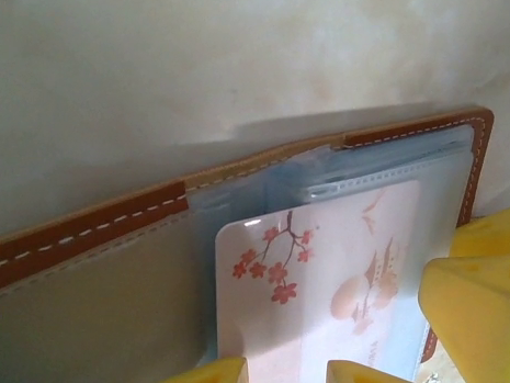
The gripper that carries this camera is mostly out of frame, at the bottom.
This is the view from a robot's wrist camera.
Of the pale VIP card at [307, 286] and the wallet at [83, 308], the fingertips are closer to the pale VIP card.
